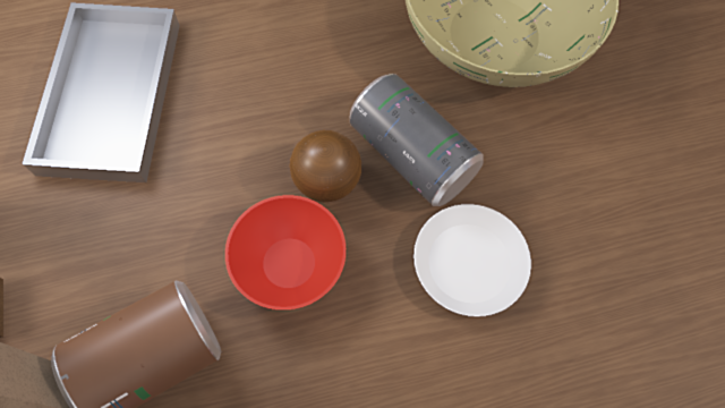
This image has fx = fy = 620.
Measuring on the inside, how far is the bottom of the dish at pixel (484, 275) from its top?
14 millimetres
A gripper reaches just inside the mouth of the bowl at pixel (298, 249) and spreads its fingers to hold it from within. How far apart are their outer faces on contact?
99 millimetres
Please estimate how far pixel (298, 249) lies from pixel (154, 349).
159 millimetres
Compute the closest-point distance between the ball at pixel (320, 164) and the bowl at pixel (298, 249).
5 millimetres
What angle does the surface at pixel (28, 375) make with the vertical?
0°
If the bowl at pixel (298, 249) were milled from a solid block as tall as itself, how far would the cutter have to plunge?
36 millimetres
